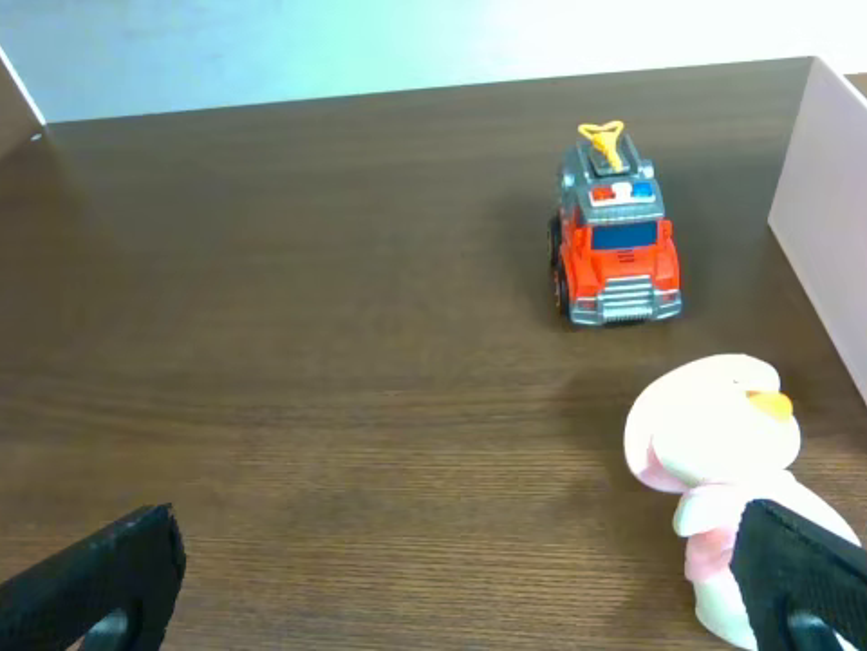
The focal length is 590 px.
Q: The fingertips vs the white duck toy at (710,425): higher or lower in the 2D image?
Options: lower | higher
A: lower
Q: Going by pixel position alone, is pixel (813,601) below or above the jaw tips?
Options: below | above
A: below
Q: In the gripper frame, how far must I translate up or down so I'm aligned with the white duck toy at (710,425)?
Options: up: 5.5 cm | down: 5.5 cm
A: down: 5.5 cm
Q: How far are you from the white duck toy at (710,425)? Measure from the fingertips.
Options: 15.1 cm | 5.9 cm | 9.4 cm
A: 15.1 cm
